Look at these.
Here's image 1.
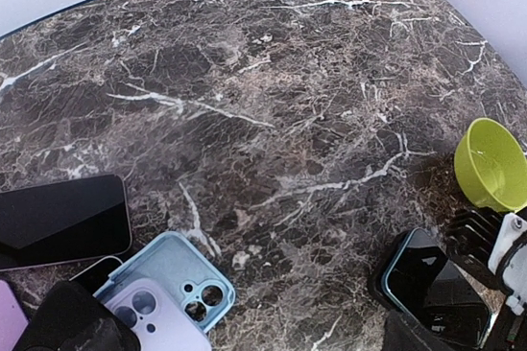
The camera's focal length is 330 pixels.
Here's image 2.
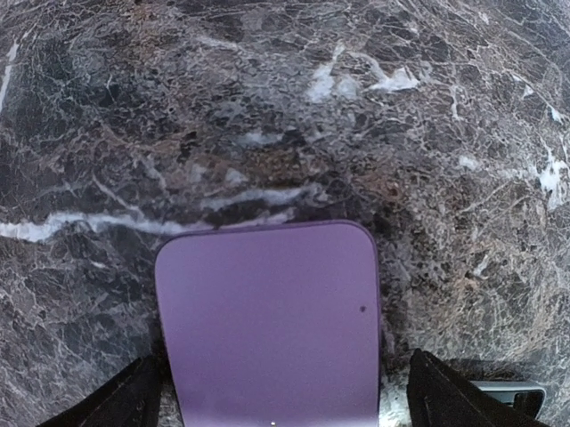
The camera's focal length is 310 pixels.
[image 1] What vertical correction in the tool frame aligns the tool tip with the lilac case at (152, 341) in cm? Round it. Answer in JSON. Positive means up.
{"up_cm": -10}
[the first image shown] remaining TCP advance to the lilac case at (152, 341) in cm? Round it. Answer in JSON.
{"estimate_cm": 6}
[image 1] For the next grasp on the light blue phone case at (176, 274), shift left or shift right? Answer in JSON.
{"estimate": "left"}
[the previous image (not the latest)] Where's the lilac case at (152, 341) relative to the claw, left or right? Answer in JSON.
{"estimate": "left"}
